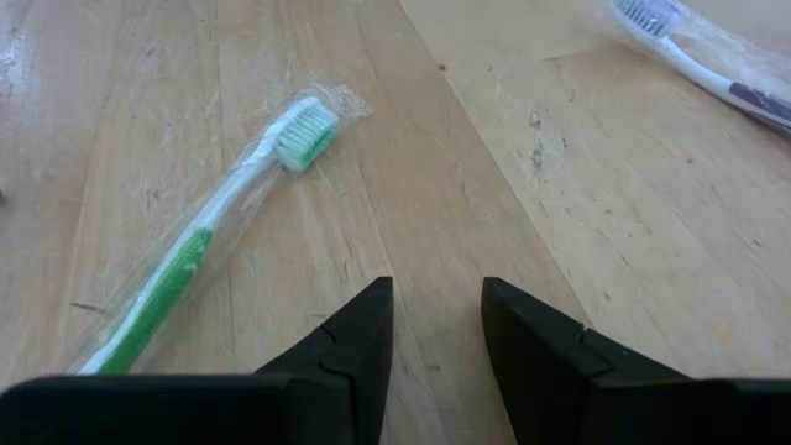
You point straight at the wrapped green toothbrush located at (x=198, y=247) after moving 7.1 centimeters left and 0.7 centimeters up.
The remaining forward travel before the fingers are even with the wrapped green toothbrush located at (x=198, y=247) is 1.4 centimeters.
